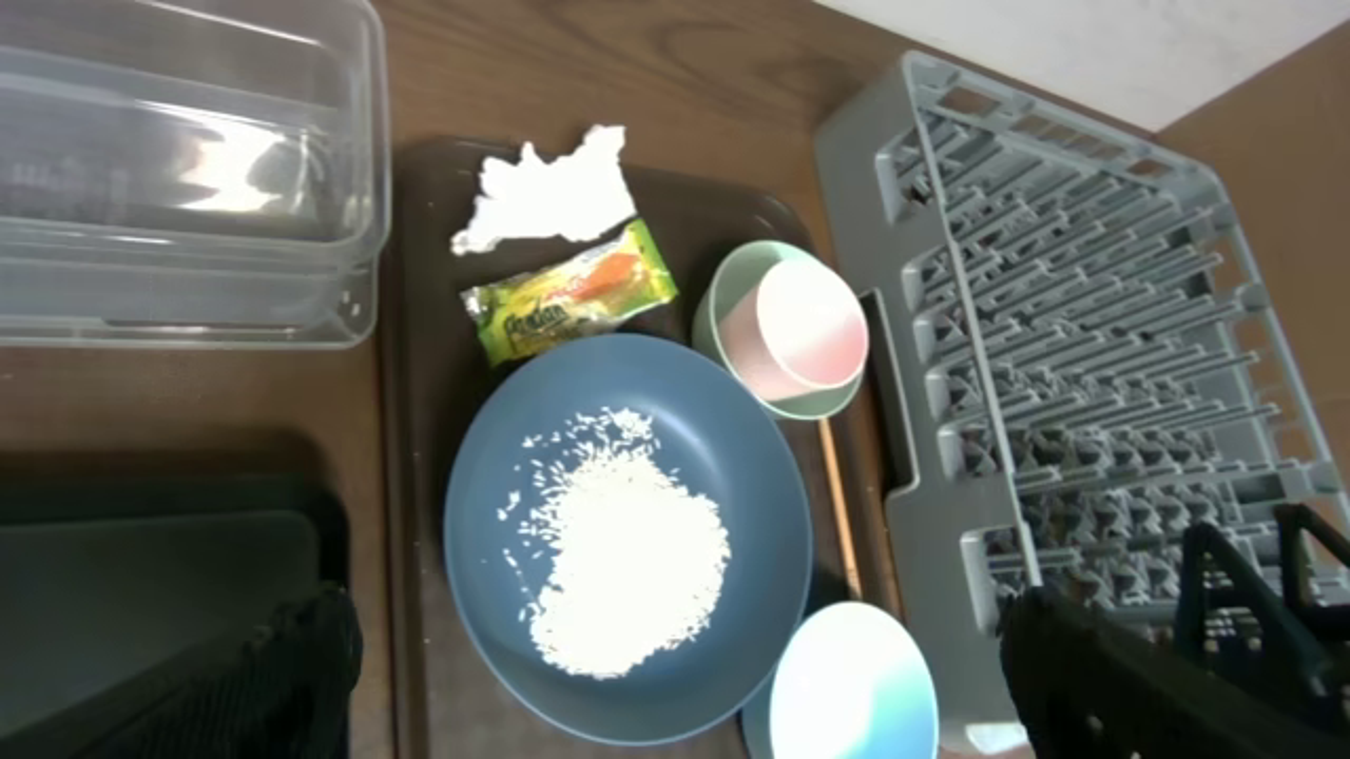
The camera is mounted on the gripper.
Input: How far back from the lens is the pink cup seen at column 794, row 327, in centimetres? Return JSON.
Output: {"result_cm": 38.8}
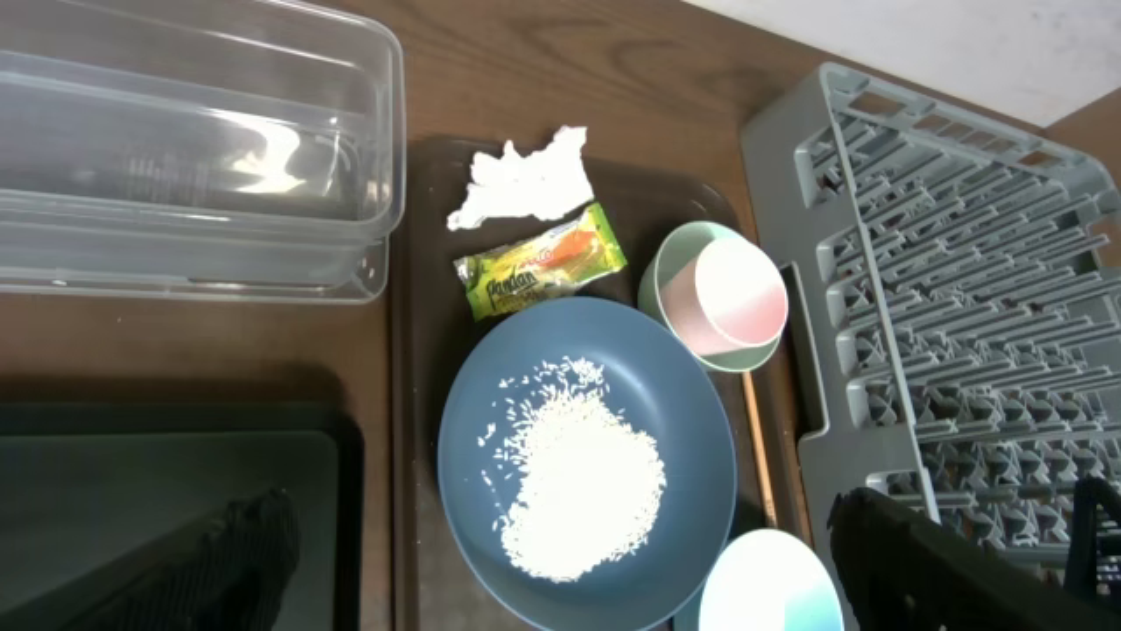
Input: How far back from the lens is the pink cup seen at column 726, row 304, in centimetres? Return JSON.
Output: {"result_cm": 38.3}
